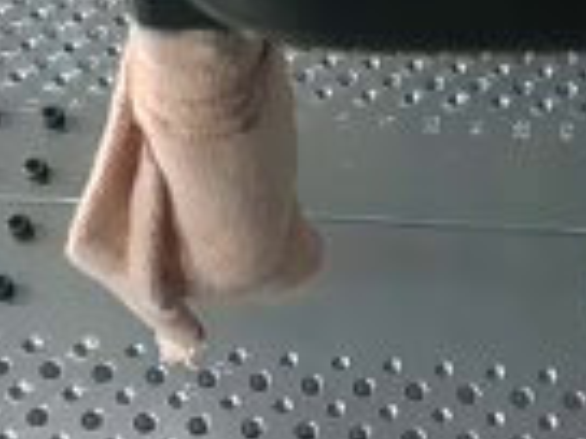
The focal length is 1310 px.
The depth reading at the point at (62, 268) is 54 centimetres.
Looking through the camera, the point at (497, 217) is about 54 centimetres away.
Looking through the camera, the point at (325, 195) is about 55 centimetres away.
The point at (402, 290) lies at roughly 52 centimetres from the camera.
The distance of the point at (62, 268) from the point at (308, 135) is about 12 centimetres.
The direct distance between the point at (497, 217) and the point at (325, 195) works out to 7 centimetres.
